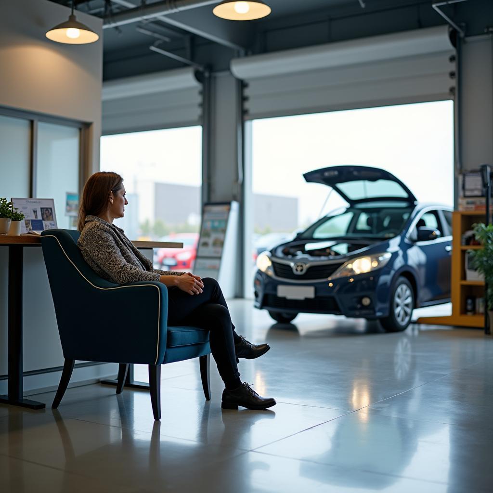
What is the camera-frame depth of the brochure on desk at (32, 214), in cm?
392.2
